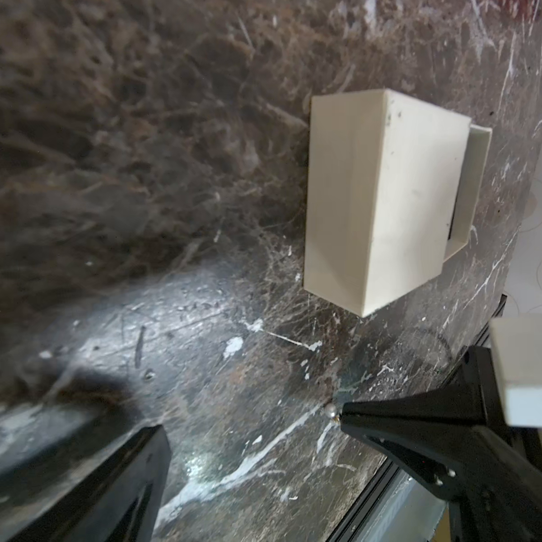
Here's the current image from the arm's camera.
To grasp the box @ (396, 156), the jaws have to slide right.
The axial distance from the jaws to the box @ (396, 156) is 5.4 centimeters.
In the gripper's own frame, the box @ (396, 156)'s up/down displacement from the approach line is 7.3 centimeters up.
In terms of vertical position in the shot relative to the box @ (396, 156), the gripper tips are further down.
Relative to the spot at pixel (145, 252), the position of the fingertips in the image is lower.
